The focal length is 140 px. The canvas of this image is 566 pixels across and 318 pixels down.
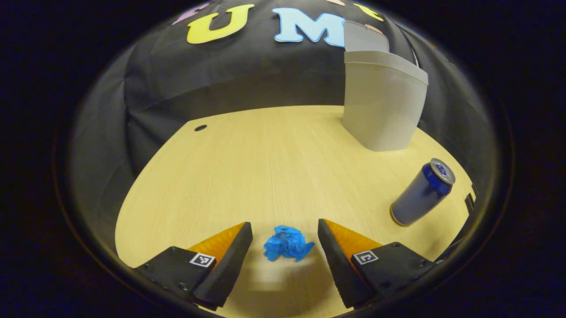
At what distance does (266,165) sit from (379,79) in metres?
0.344

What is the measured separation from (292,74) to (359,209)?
633mm

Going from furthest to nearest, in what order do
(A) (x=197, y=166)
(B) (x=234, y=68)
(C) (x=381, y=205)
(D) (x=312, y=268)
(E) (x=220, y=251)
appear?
(B) (x=234, y=68)
(A) (x=197, y=166)
(C) (x=381, y=205)
(D) (x=312, y=268)
(E) (x=220, y=251)

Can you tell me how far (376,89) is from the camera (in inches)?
9.13

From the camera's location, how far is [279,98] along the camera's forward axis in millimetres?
604

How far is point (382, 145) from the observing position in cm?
30.4

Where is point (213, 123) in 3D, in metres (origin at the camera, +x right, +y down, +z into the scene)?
(-0.286, -0.191, 0.523)

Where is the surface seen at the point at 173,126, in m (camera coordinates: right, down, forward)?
(-0.608, -0.235, 0.594)

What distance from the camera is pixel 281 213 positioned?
0.202 meters

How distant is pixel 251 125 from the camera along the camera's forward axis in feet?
1.543

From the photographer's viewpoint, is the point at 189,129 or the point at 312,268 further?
the point at 189,129

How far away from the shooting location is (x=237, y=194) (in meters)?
0.236

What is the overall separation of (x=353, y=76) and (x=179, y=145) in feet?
1.982

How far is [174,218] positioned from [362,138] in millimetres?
492

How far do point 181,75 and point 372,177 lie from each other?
2.767 feet

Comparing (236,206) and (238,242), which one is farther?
(236,206)

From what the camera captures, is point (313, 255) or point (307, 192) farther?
point (307, 192)

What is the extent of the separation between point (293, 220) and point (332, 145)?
0.244 metres

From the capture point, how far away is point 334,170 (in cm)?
27.3

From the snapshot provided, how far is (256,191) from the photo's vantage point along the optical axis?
23.9 cm

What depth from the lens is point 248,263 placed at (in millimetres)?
136

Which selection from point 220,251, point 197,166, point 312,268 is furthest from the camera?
point 197,166

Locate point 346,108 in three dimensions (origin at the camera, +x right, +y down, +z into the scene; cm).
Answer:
(20.4, -19.8, 38.8)
